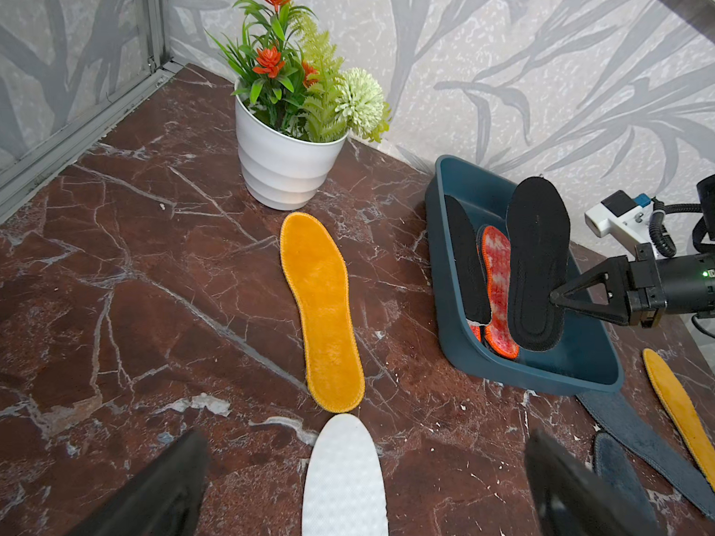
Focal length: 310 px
<question>Which horizontal direction does the flower pot seen at column 284, row 165 take toward the black insole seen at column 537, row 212 in this image, right or left? Answer in JSON.</question>
<answer>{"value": "right"}</answer>
<question>In the image, which vertical direction moves the gripper toward the flower pot seen at column 284, row 165? Answer in JSON.</question>
<answer>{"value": "up"}</answer>
